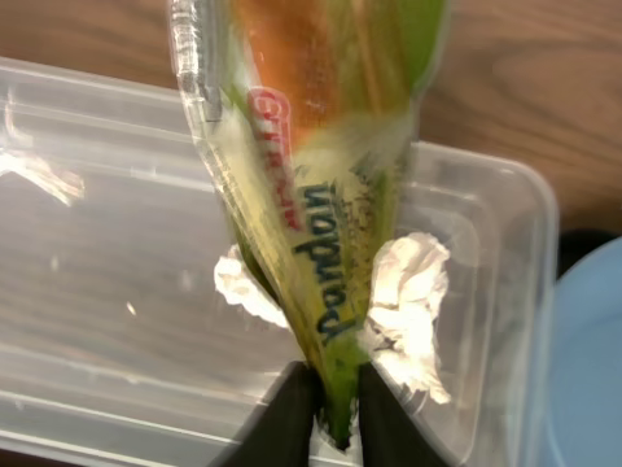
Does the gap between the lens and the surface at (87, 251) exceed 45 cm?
no
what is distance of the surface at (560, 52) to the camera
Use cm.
around 28.2 cm
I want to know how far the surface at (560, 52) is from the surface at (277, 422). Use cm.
around 32.0 cm
